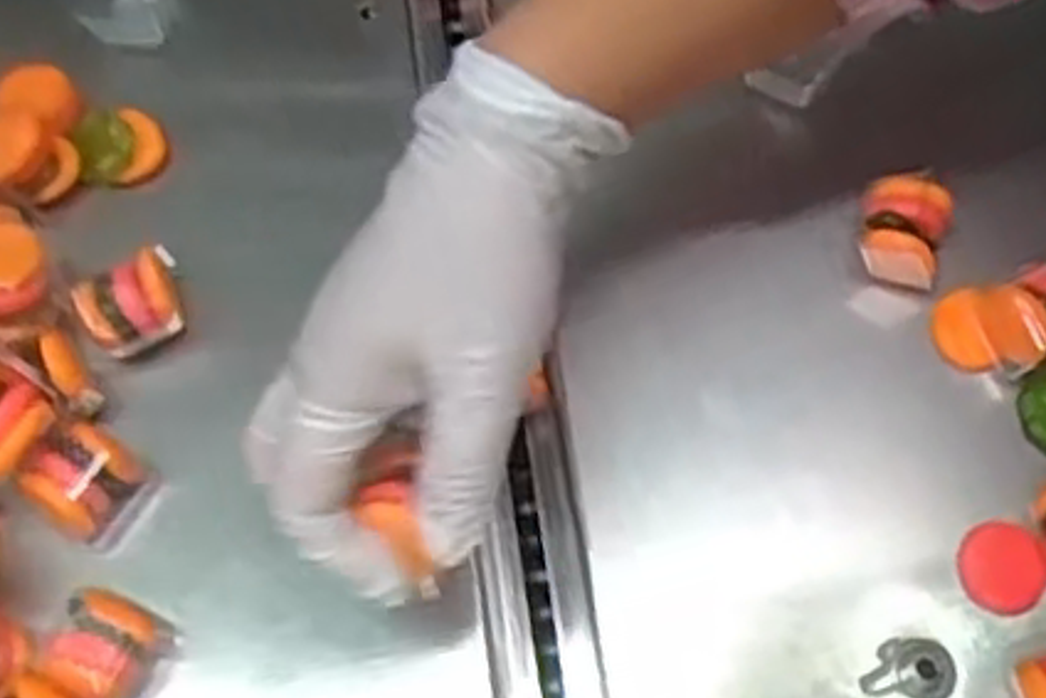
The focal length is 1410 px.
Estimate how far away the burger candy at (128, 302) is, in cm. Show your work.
Endpoints: (77, 318), (175, 264)
Real size ≈ 3.9 cm
Size in the image = sqrt((175 - 77)^2 + (318 - 264)^2) = 112 px
Distance from the camera = focal length * real size / size in the image = 1410 * 3.9 / 112 = 49.1 cm
